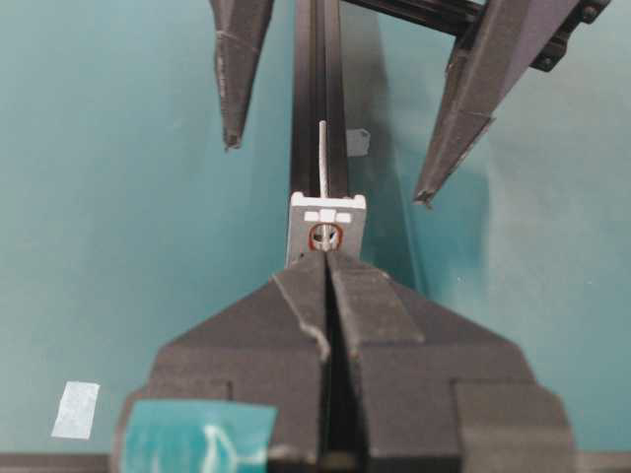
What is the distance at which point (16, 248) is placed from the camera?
225 millimetres

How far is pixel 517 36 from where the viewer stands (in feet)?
0.50

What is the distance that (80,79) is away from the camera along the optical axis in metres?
0.29

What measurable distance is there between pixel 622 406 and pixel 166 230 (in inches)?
6.52

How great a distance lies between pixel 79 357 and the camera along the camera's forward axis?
19.9cm

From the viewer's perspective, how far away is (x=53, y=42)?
0.31 m

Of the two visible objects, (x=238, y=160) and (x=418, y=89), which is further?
(x=418, y=89)

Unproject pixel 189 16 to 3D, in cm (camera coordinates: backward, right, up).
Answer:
(-33.7, -6.4, 12.1)

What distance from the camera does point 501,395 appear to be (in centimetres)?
7.7

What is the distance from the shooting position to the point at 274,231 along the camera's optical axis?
0.787ft

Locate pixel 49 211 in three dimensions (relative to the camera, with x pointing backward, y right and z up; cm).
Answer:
(-23.8, -9.7, 1.3)

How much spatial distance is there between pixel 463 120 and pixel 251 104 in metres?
0.15

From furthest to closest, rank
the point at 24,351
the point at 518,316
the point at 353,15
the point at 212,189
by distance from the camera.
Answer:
the point at 353,15
the point at 212,189
the point at 518,316
the point at 24,351

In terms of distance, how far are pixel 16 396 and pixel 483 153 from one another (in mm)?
206

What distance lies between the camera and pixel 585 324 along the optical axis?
0.22m

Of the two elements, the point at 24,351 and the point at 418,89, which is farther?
the point at 418,89

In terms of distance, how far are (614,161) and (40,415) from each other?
250 mm
